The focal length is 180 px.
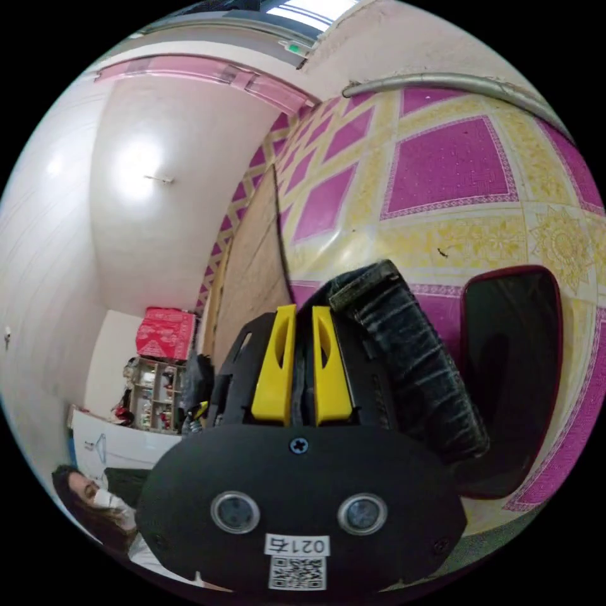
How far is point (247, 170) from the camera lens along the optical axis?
5.284 feet

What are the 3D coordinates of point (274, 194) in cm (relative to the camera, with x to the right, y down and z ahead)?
(-19.4, -70.1, 97.2)

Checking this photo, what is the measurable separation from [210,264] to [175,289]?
0.99 metres

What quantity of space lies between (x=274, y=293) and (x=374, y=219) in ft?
1.22

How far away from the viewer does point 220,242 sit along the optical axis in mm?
2305

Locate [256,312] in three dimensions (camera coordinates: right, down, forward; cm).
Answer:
(-19.2, 2.2, 68.3)

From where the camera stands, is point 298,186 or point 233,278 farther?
point 233,278

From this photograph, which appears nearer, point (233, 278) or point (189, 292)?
point (233, 278)

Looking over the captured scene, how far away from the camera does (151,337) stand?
2693 millimetres

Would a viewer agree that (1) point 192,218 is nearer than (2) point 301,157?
No

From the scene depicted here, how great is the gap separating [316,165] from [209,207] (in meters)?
1.92

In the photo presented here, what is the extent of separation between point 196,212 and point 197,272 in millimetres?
1084

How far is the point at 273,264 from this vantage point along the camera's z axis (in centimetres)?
65.5

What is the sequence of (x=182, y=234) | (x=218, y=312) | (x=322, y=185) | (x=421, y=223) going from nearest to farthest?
1. (x=421, y=223)
2. (x=322, y=185)
3. (x=218, y=312)
4. (x=182, y=234)

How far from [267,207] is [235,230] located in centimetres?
145.5

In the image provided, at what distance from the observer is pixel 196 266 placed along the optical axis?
2.53 metres

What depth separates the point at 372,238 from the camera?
300mm

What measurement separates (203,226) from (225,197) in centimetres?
52.2

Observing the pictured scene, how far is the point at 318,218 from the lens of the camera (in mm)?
475

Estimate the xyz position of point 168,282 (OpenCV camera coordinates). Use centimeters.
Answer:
(-245.4, -42.9, 262.3)

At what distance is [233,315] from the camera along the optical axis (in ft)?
3.33

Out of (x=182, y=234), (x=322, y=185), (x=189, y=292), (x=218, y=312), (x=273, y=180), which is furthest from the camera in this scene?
(x=189, y=292)

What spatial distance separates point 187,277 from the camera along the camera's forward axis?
265.8cm
